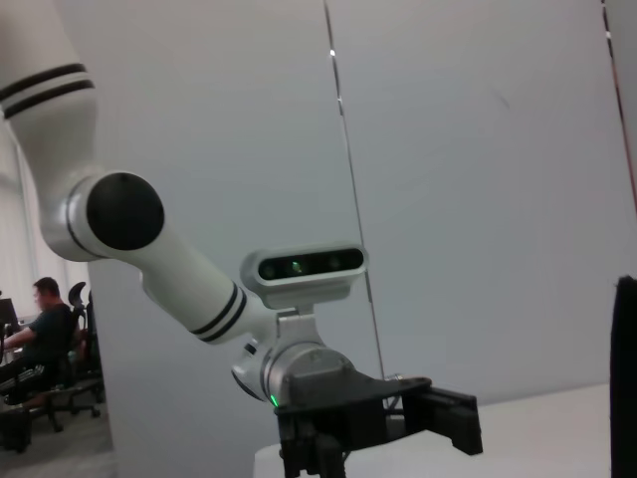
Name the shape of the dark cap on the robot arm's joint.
Round, like a disc.
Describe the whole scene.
A white robot arm with black bands reaches in from the upper left, carrying a camera and a black gripper over a white surface. Behind it are large pale grey panels with narrow gaps between them. At the far left, a person in dark clothes sits in an office area.
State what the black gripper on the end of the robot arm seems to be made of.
It seems to be made of black plastic, possibly with some metal parts.
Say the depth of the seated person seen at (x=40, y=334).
420.7 cm
